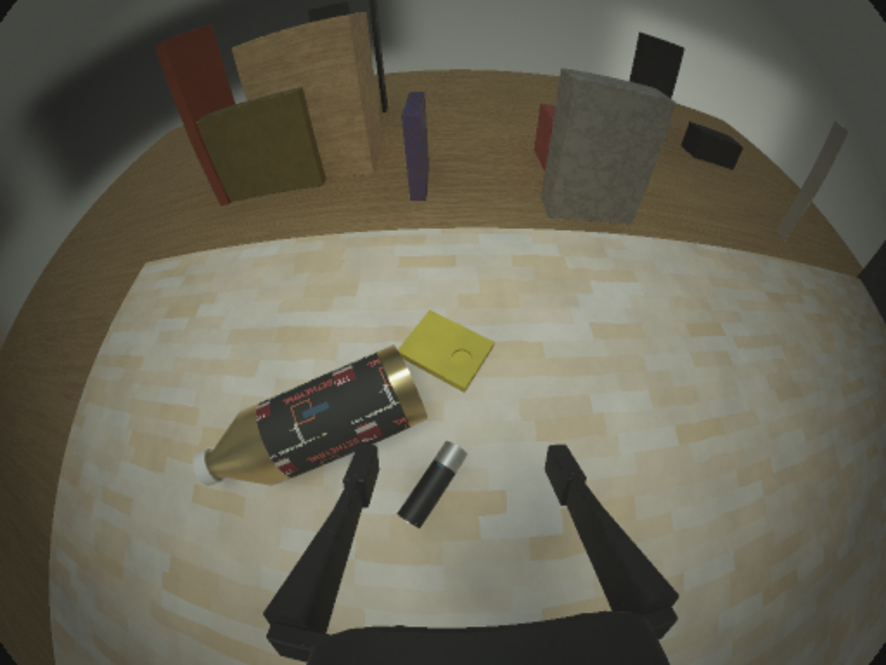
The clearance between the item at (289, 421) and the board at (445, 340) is 1.4 centimetres.
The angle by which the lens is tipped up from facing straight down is 34 deg.
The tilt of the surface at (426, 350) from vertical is 90 deg.
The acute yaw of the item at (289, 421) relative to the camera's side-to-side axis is 27 deg.
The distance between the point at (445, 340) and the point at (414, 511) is 15.5 centimetres.
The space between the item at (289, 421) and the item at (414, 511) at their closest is 2.2 centimetres.
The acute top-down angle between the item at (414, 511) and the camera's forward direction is 34 deg.
